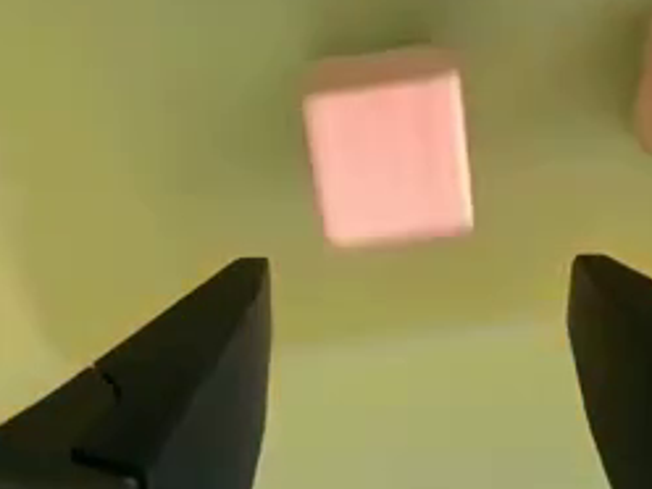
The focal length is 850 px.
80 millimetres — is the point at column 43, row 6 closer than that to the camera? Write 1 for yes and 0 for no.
0
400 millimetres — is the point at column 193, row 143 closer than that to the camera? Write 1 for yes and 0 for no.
1
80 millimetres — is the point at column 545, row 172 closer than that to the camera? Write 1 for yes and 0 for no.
0
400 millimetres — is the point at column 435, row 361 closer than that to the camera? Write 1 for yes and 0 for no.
1
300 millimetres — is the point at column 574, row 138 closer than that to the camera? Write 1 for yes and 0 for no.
1
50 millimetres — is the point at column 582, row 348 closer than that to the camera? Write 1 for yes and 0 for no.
0
